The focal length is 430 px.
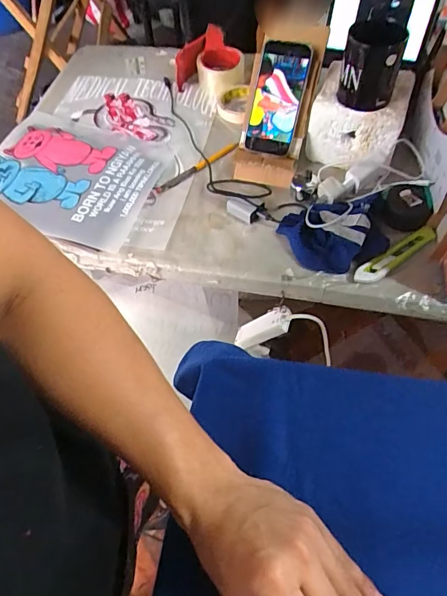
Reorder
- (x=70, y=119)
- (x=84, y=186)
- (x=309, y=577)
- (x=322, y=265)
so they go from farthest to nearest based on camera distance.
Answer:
1. (x=70, y=119)
2. (x=84, y=186)
3. (x=322, y=265)
4. (x=309, y=577)

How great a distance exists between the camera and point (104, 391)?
0.30 meters

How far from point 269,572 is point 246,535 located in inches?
1.06

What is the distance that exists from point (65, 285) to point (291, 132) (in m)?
0.52

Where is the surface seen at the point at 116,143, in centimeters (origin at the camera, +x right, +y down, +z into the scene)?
(-20.4, -29.5, 81.1)

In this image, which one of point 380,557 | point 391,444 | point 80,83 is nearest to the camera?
point 380,557

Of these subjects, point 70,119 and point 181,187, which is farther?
point 70,119

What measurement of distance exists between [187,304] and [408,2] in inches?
24.62

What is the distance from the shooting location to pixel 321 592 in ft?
0.86

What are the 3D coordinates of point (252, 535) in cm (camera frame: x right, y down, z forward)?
(1.9, 15.2, 27.3)

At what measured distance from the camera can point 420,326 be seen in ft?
4.61

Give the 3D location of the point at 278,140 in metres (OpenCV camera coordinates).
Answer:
(0.092, -0.261, 0.705)

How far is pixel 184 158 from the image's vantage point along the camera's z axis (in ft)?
2.58

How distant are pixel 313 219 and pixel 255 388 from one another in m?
0.35

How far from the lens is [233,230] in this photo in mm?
689

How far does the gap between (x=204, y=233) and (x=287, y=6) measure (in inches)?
32.58

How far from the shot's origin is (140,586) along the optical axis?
105.7 cm

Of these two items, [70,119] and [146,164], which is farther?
[70,119]

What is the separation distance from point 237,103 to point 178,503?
30.88 inches

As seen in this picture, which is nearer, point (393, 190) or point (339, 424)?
point (339, 424)

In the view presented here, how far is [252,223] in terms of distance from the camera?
684mm

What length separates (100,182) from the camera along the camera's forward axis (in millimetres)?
725

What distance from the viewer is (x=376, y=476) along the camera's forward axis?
35.1 centimetres
